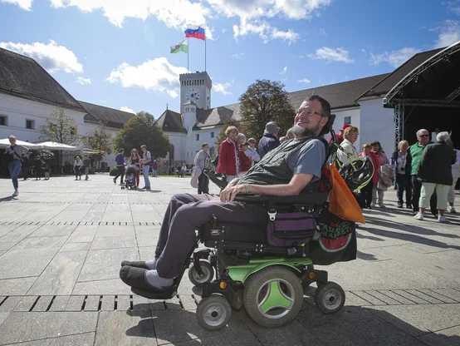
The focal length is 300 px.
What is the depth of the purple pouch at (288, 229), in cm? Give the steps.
Edges: (266, 228), (316, 228)
Real size ≈ 33.8 cm
Size in pixels = 316 − 266 = 50 px
Distance = focal length × real size ÷ size in pixels = 300 × 33.8 ÷ 50 = 202.8 cm
